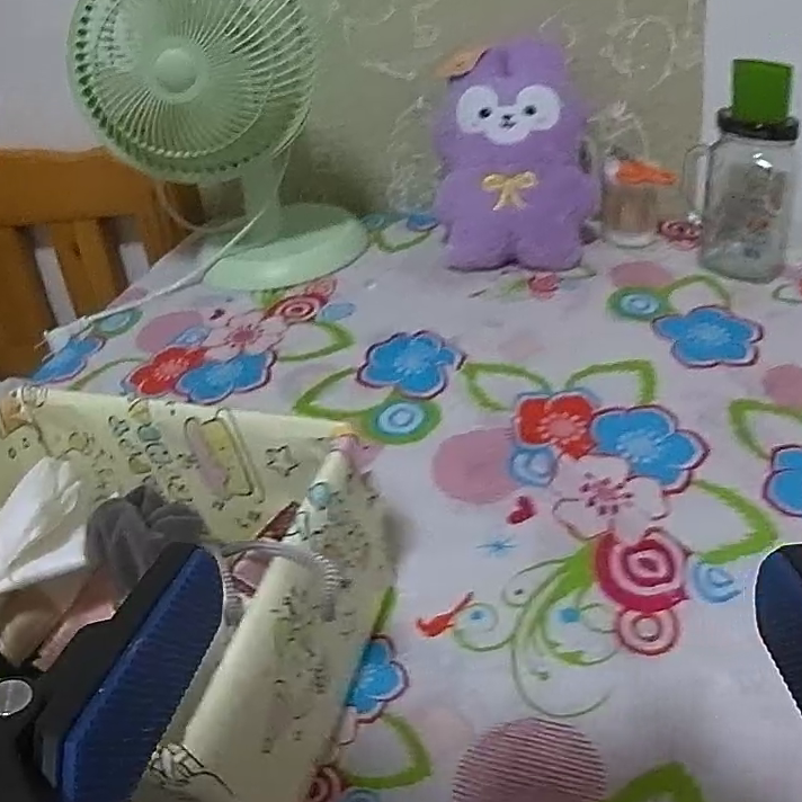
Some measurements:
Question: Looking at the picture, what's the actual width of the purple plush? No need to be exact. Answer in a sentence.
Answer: The breadth of the purple plush is about 0.12 m.

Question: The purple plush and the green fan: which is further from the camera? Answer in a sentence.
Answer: Of the purple plush and the green fan, the camera is farther from the purple plush.

